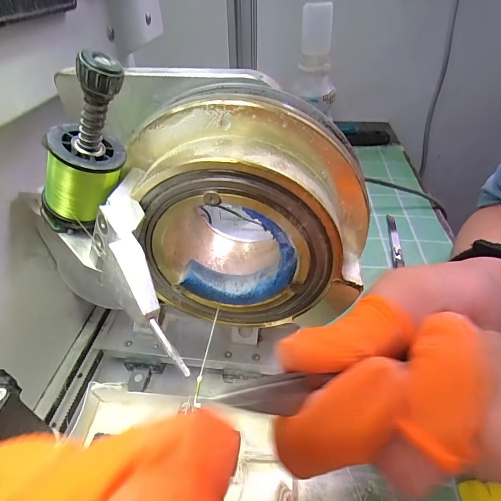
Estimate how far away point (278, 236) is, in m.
0.131
